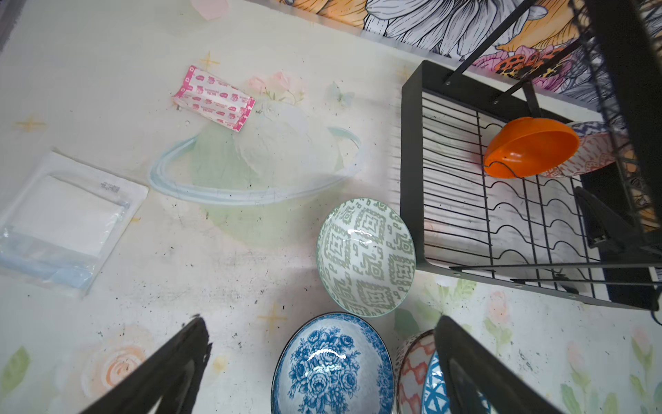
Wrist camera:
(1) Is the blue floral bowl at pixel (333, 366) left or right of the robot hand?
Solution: right
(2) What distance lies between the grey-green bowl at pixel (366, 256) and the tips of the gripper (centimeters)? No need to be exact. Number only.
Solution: 22
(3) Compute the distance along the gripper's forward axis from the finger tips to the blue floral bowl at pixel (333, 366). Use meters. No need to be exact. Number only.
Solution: 0.09
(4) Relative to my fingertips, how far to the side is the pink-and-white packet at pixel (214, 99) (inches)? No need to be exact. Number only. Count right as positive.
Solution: -5
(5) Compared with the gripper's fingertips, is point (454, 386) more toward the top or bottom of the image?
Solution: bottom
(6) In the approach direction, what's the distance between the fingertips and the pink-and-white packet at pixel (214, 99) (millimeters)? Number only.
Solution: 270
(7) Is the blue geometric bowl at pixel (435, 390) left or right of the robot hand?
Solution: right
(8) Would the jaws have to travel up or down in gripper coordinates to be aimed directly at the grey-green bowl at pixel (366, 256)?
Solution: down
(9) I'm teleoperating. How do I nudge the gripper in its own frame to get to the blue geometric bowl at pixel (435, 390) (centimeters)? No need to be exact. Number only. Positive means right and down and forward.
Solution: [10, 14, 5]
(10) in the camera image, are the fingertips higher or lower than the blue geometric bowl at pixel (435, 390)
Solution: higher
